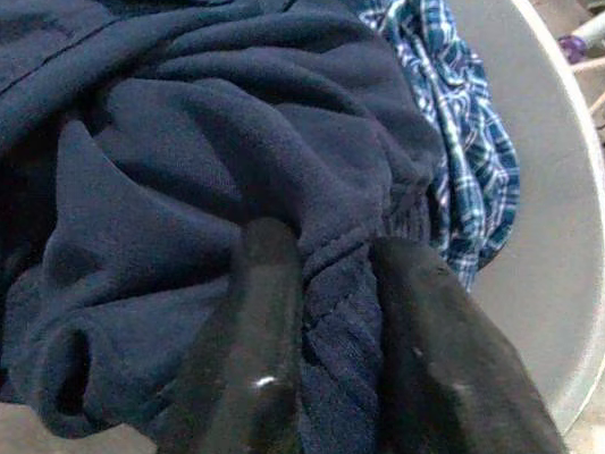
[request] Can you tell me which is farther away, the spot at <248, 296> or the spot at <167, 142>?
[reply] The spot at <167, 142>.
[request] camera to the spot at <145, 98> distance pls
Give it in centimeters.
[reply] 12.0 cm.
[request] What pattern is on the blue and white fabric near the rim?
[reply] Plaid
[request] What is the Euclidean distance between the spot at <145, 98> and the spot at <167, 142>? Give it in centimeters.
[reply] 1.5 cm.
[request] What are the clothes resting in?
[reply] A pale grey, round-edged tub or basin
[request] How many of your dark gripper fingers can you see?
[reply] You can see two gripper fingers.
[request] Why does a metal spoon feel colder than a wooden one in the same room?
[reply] Metal conducts heat away from your hand faster than wood does.
